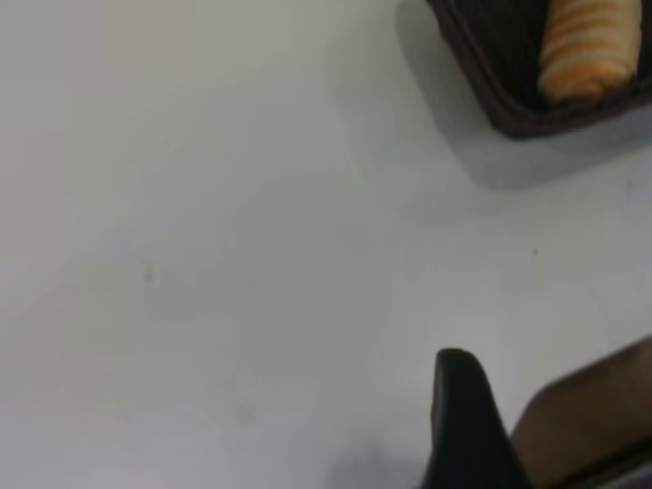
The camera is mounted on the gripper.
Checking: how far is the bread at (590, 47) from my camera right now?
Looks like 0.415 meters.
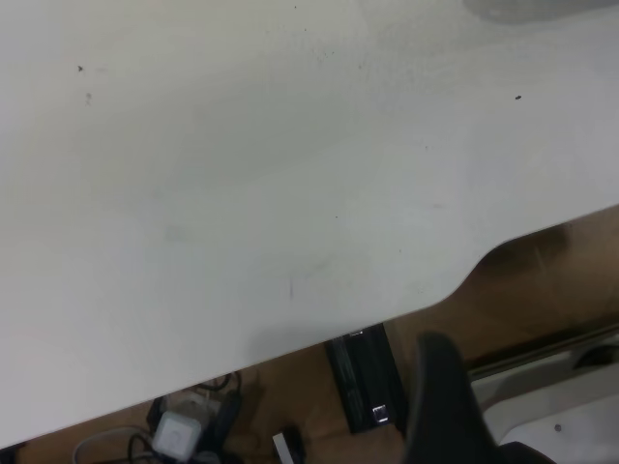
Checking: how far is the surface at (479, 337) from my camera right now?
Looks like 1.257 meters.
